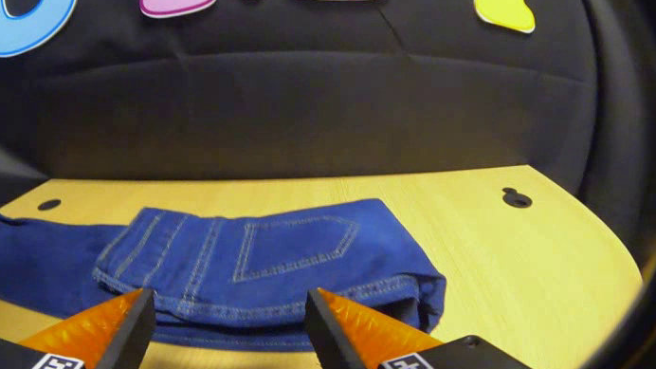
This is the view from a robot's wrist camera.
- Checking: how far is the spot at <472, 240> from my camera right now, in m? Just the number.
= 0.362
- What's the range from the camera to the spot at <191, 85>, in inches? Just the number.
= 15.0
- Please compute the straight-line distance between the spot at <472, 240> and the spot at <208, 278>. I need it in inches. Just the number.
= 12.6
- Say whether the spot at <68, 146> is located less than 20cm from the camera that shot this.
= No
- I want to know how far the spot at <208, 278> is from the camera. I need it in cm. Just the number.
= 25.3
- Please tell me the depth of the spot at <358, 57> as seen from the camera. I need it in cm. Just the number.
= 39.7
